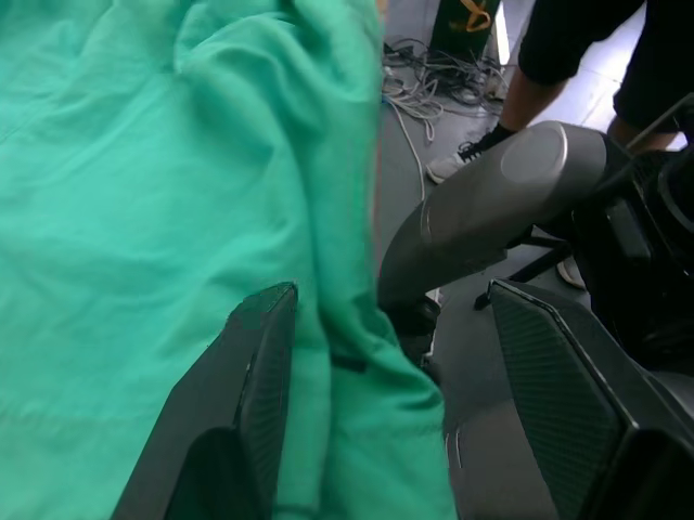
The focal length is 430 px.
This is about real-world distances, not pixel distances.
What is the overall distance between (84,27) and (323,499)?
0.205 m

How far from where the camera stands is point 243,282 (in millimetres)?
106

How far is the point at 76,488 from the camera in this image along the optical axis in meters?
0.087

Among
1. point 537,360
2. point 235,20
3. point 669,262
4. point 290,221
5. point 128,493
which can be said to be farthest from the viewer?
point 669,262

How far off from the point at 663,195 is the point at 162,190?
27.8cm

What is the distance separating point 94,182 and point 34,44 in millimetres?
97

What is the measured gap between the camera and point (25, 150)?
5.32 inches

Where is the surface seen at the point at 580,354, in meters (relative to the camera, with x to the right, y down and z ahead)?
(0.038, 0.016, 0.069)

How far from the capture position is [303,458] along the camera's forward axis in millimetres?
92

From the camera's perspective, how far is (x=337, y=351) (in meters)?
0.110

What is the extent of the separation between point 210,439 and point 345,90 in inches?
4.02

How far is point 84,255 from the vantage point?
4.30 inches

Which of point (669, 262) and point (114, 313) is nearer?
point (114, 313)

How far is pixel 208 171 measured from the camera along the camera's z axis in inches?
4.97

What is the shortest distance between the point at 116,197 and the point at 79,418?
0.062 m

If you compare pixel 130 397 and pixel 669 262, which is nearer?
pixel 130 397

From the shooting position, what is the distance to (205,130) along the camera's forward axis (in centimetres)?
13.3

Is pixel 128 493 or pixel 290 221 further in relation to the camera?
pixel 290 221

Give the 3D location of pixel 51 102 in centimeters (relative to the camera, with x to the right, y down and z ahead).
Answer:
(-10.3, -5.5, 14.8)

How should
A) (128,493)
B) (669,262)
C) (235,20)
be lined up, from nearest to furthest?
(128,493)
(235,20)
(669,262)

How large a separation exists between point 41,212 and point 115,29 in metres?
0.086

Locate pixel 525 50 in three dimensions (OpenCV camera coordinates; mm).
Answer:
(377, -439, 881)

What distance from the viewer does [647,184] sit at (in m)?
0.270
